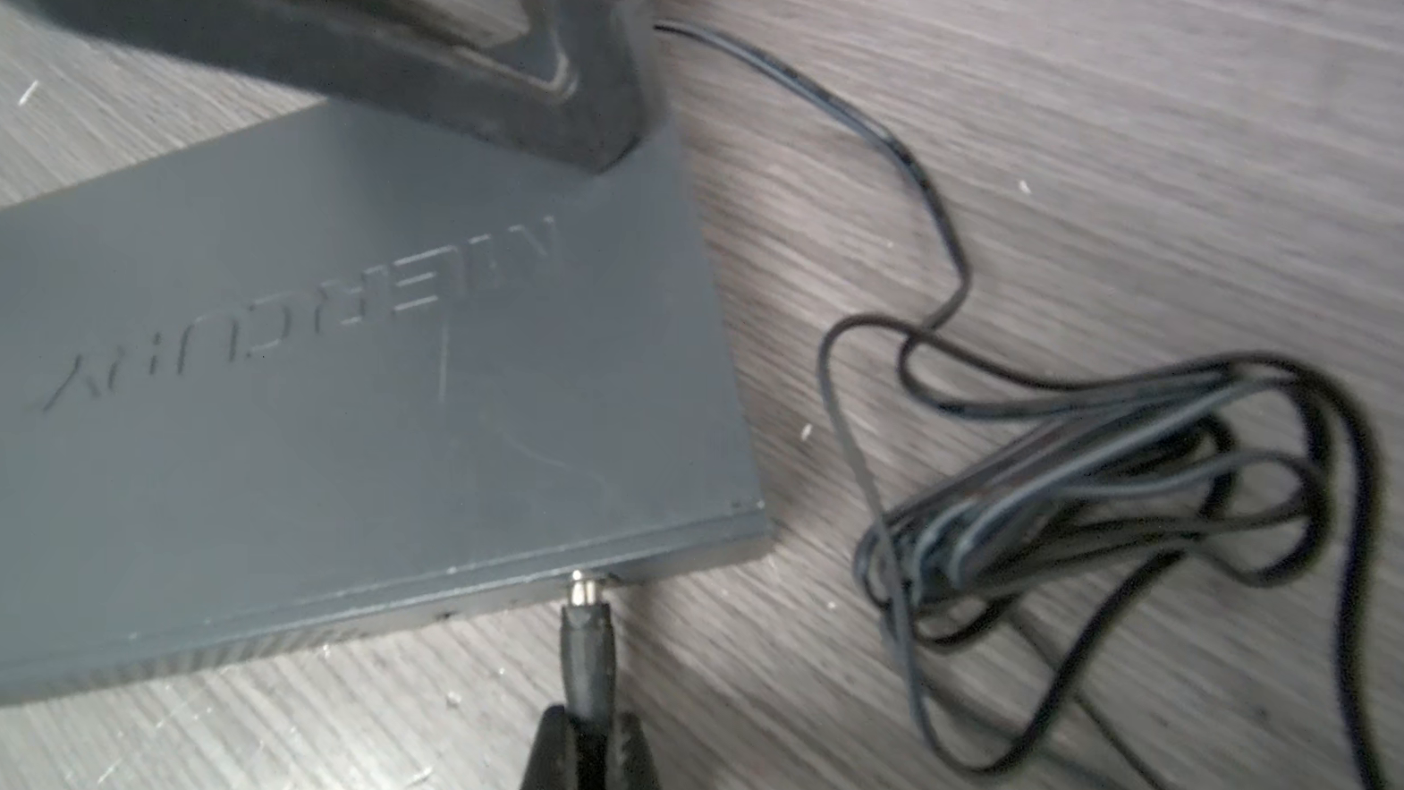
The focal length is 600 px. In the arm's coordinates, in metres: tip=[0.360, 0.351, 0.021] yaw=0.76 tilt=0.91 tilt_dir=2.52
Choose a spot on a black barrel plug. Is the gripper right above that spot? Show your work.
Black barrel plug: at (588, 649)
Spot straight below the gripper: (617, 740)
Error right in the picture: about 0.000 m
Error up in the picture: about 0.012 m
Picture right, in the arm's axes = (cos(yaw), sin(yaw)) = (cos(0.76), sin(0.76)) = (0.725, 0.689)
Picture up, in the arm's axes = (-sin(yaw), cos(yaw)) = (-0.689, 0.725)
Move = error right * picture right + error up * picture up = 0.000 * (0.725, 0.689) + 0.012 * (-0.689, 0.725) = (-0.008, 0.009) m
Target = tip + move = (0.360, 0.351) + (-0.008, 0.009) = (0.352, 0.360) m
Length of the move = sqrt((-0.008)^2 + 0.009^2) = 0.012 m
Lined up (within 0.02 m)? 0.012 < 0.02, so yes
